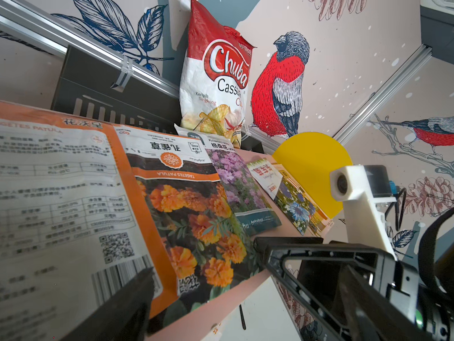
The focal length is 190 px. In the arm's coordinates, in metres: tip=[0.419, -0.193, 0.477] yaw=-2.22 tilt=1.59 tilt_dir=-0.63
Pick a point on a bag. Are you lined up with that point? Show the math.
Bag: pixel (214, 87)
Going straight down, the gripper lands at: (190, 331)
Error right in the picture ≈ -0.082 m, after correcting for the viewing angle (in raw pixels, the point is right of the landing spot)
Error up in the picture ≈ 0.268 m
Picture right, in the arm's axes = (cos(yaw), sin(yaw)) = (cos(-2.22), sin(-2.22)) = (-0.605, -0.797)
Picture up, in the arm's axes = (-sin(yaw), cos(yaw)) = (0.797, -0.605)
Move = error right × picture right + error up × picture up = -0.082 × (-0.605, -0.797) + 0.268 × (0.797, -0.605) = (0.263, -0.097) m
New position = tip + move = (0.419, -0.193) + (0.263, -0.097) = (0.682, -0.290) m
Distance to move = √(0.263² + (-0.097)²) = 0.280 m
Lined up (within 0.02 m)? 0.280 ≥ 0.02, so no
